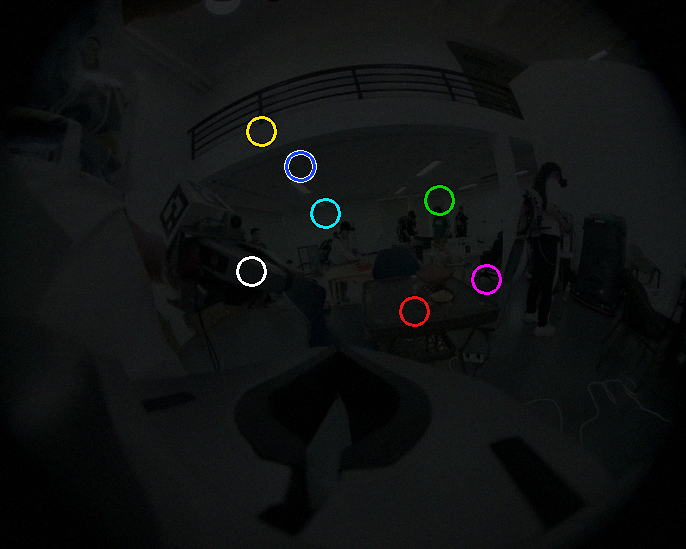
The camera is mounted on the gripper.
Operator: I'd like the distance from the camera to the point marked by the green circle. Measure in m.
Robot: 5.35
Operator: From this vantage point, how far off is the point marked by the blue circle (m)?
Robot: 2.99
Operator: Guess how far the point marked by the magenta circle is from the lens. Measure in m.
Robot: 2.59
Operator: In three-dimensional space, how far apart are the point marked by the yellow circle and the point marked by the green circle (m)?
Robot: 6.14
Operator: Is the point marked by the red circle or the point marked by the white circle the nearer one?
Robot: point marked by the white circle
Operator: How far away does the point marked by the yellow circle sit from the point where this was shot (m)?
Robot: 1.73
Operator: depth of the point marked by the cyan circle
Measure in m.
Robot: 5.82
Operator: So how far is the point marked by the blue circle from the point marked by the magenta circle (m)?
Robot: 4.44
